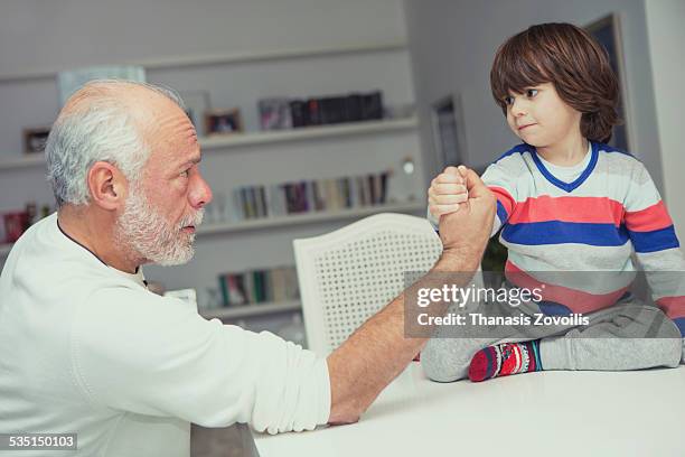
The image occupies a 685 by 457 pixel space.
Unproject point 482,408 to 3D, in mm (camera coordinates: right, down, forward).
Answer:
(188, 240, 1081)

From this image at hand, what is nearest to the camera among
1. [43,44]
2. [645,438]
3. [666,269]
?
[645,438]

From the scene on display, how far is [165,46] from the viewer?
16.9 ft

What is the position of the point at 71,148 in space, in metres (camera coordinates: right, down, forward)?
(-0.39, -0.12, 1.17)

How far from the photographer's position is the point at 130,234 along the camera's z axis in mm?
1229

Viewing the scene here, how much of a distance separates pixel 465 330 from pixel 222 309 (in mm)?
3947

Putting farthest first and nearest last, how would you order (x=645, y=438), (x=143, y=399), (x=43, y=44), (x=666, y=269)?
(x=43, y=44)
(x=666, y=269)
(x=143, y=399)
(x=645, y=438)

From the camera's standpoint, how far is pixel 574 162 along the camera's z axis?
131 cm

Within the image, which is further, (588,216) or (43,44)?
(43,44)

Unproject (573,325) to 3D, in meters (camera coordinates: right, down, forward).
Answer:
(0.36, 0.15, 1.26)

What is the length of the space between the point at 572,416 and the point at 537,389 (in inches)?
5.8

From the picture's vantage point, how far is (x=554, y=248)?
1.24m

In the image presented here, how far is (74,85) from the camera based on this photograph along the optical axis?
4129 millimetres

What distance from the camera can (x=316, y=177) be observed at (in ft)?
17.5

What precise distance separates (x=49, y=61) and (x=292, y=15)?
1558mm

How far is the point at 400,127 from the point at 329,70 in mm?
597

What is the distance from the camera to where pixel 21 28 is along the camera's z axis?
16.5ft

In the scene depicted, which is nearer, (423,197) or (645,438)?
(645,438)

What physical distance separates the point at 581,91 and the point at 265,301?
3.99m

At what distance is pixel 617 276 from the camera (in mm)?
1280

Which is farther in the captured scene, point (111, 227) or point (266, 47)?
point (266, 47)

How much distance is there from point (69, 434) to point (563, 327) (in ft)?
2.46

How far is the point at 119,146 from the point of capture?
1.17m
